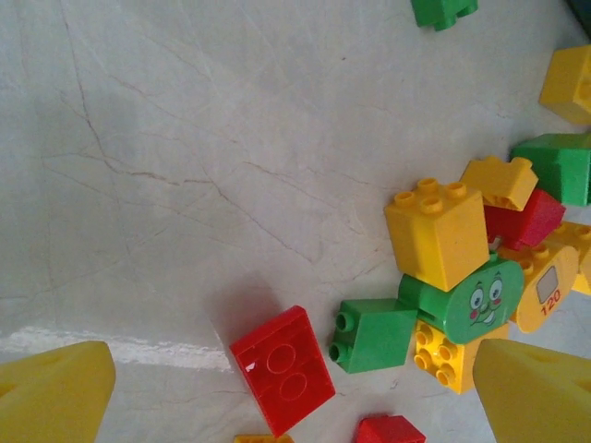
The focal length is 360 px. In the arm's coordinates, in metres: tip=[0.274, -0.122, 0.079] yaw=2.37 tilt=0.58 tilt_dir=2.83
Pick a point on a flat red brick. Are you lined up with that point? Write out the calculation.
Flat red brick: pixel (282, 369)
Where the gripper would land: (213, 283)
Offset right in the image ≈ 0.019 m
Offset up in the image ≈ -0.033 m
Image right, in the arm's axes = (cos(yaw), sin(yaw)) = (cos(2.37), sin(2.37)) = (-0.717, 0.697)
Image up, in the arm's axes = (-sin(yaw), cos(yaw)) = (-0.697, -0.717)
Move = offset right × image right + offset up × image up = 0.019 × (-0.717, 0.697) + (-0.033) × (-0.697, -0.717) = (0.009, 0.037) m
Target = tip + move = (0.274, -0.122) + (0.009, 0.037) = (0.283, -0.085) m
Length of the move = √(0.009² + 0.037²) = 0.038 m
Lined up (within 0.02 m)? 0.038 ≥ 0.02, so no
